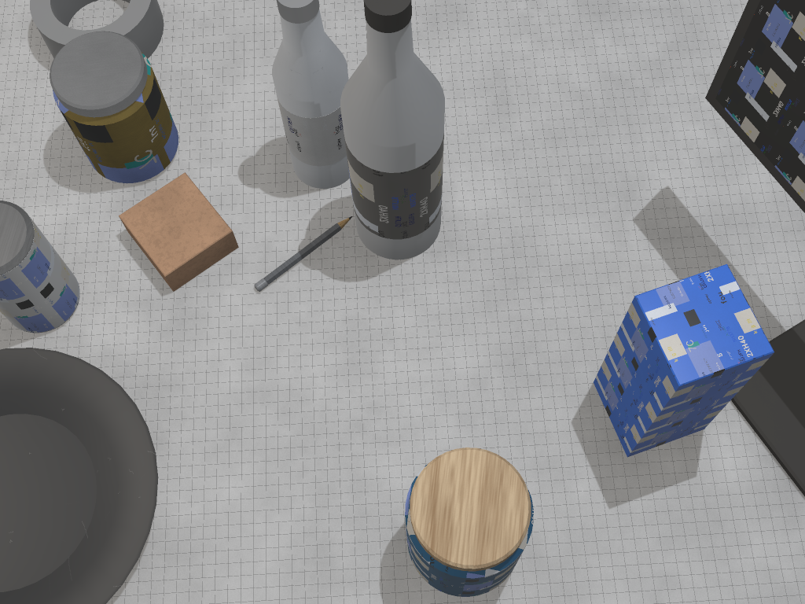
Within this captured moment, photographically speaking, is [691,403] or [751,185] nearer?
[691,403]

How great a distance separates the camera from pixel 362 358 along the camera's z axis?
859 millimetres

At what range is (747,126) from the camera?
0.766 m

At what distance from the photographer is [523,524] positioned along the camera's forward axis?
677 mm

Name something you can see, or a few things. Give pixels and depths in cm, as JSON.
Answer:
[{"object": "box", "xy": [680, 359], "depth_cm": 66.1}, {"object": "pencil", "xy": [300, 255], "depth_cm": 89.0}]

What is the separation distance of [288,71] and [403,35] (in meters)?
0.158

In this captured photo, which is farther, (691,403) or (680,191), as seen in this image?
(680,191)

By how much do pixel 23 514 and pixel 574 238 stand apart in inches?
20.20

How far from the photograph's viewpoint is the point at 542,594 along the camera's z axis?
0.781m

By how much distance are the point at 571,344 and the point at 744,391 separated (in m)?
0.143

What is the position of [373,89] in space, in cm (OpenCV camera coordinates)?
(-2.0, -14.5, 69.5)

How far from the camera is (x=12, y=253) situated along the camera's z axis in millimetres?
767

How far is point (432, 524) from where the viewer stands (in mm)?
678

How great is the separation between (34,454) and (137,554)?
12.8cm

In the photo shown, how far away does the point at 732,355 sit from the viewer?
2.168 ft

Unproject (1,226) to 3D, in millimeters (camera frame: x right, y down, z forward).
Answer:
(-305, -57, 777)

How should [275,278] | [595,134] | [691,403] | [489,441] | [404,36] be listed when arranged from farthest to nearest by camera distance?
1. [595,134]
2. [275,278]
3. [489,441]
4. [691,403]
5. [404,36]

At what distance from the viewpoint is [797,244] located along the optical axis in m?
0.893
